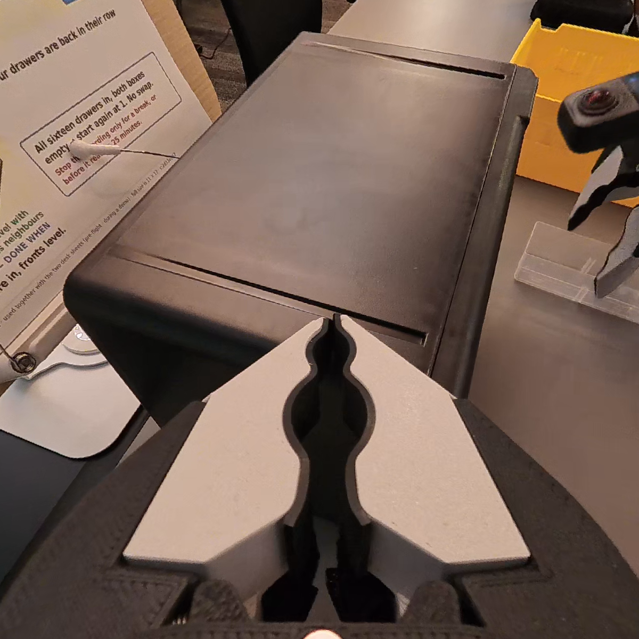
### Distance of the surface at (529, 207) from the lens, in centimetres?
approximately 53.9 cm

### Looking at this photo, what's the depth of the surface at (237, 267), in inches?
approximately 7.0 in

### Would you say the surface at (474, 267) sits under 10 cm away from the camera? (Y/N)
N

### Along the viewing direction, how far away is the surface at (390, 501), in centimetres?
approximately 7.0 cm

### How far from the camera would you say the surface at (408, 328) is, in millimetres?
approximately 158 mm

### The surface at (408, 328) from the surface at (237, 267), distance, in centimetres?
approximately 7.3 cm

